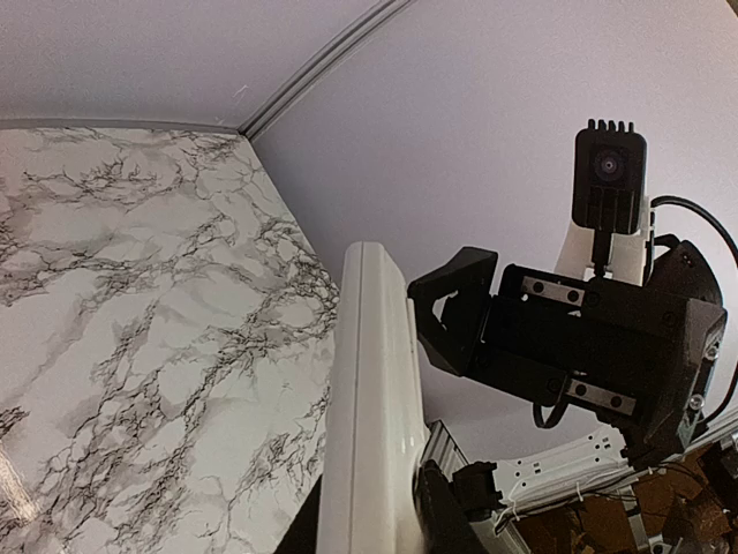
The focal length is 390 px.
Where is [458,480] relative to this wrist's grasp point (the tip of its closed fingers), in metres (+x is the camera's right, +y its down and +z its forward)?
(0.122, 0.240, 0.432)

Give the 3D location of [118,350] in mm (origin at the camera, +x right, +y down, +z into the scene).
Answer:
(-258, 65, 328)

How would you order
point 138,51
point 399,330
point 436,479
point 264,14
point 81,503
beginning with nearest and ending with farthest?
1. point 436,479
2. point 399,330
3. point 81,503
4. point 138,51
5. point 264,14

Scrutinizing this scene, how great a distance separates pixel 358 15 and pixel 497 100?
29.9cm

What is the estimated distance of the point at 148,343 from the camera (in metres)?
0.362

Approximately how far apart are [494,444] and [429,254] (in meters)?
0.426

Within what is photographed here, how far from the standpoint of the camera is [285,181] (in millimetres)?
765

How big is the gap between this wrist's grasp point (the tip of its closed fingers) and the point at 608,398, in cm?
13.6

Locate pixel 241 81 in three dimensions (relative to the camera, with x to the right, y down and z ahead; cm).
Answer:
(-23.7, -35.7, 59.4)

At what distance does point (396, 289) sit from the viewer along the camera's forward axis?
0.122 m

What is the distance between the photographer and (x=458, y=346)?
188mm

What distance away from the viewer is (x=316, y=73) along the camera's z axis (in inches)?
26.37

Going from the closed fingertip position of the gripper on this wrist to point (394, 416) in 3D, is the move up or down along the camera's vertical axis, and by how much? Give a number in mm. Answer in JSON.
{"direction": "up", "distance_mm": 25}

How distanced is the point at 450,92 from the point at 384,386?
0.650 m

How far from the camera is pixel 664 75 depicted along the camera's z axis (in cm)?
46.6

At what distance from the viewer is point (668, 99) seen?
1.563ft

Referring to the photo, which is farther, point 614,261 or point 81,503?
point 81,503

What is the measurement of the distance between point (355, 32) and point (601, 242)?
65.0 centimetres

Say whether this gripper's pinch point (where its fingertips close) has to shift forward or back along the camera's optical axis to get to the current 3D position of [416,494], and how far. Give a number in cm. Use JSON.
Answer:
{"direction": "back", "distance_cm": 2.0}

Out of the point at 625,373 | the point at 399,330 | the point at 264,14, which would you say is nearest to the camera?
the point at 399,330

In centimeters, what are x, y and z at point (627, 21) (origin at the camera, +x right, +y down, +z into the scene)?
(43.0, -44.9, 46.3)

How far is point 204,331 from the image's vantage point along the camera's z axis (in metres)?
0.433

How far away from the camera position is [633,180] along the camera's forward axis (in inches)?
5.90

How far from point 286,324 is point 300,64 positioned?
0.484m

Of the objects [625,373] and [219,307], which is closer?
[625,373]

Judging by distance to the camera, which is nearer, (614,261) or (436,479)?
(436,479)

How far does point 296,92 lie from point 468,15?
36.1 cm
